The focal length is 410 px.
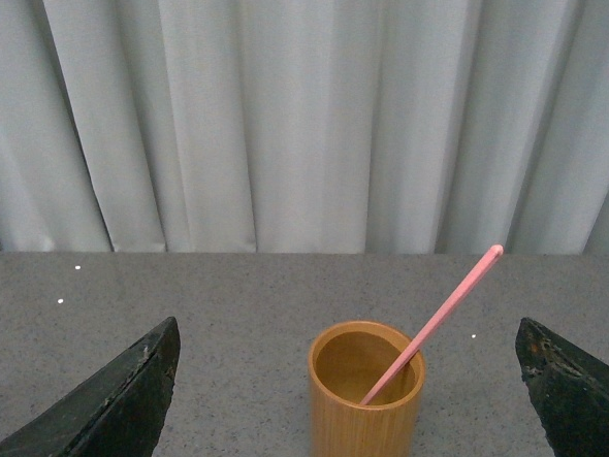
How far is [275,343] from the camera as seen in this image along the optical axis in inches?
18.58

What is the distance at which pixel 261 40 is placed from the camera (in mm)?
507

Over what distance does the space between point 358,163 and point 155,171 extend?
0.291 meters

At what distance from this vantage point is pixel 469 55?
1.699 ft

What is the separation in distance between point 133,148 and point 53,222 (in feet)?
0.617

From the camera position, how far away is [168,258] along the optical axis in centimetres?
61.9

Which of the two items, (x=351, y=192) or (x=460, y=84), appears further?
(x=351, y=192)

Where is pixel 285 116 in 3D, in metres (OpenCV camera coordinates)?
(-0.025, -0.149, 0.547)

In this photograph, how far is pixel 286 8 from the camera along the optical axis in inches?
19.02

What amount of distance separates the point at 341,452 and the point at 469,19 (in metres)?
0.490

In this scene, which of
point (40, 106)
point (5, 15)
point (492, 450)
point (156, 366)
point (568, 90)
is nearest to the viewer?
point (156, 366)

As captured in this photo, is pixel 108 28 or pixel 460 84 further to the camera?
pixel 460 84

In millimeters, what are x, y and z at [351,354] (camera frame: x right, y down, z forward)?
(38, 101, 329)

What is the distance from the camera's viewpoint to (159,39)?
502 millimetres

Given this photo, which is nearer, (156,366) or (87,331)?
(156,366)

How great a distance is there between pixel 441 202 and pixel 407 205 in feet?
0.164

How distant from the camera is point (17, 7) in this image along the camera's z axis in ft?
1.567

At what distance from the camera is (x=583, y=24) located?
20.84 inches

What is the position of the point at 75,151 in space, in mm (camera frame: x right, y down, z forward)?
(-314, -106, 563)

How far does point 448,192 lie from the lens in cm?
63.1

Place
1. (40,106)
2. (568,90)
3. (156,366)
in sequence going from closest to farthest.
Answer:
(156,366), (40,106), (568,90)

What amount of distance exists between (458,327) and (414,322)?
0.053m

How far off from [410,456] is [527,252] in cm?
47.2
